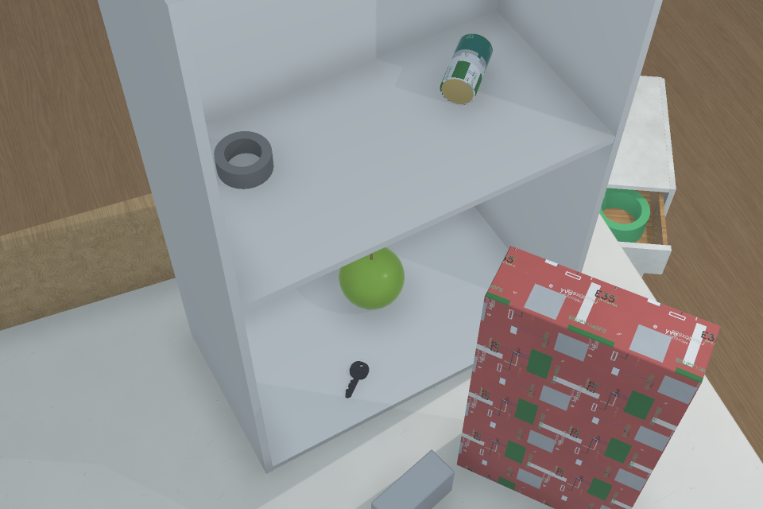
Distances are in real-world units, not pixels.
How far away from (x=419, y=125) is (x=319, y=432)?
1.159ft

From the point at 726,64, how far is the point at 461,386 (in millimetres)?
1935

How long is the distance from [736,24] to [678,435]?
204.6 centimetres

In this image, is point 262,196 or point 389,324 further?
point 389,324

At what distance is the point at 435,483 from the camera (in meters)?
0.975

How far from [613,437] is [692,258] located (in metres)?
1.572

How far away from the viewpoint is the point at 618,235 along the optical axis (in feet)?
6.100

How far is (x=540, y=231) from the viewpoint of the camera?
1.098 metres

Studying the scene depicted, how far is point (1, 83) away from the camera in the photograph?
2.641 meters

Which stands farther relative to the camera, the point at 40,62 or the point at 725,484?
the point at 40,62

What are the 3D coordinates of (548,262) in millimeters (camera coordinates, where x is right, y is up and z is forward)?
(133, -7, 799)

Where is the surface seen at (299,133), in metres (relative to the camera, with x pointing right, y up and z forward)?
(-0.073, 0.108, 0.889)

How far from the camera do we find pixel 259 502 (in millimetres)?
1013

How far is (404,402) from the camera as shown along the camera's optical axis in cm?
108.0

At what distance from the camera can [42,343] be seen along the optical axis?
1120mm

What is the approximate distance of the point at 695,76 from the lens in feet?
8.783

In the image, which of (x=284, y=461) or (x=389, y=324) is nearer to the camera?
(x=284, y=461)
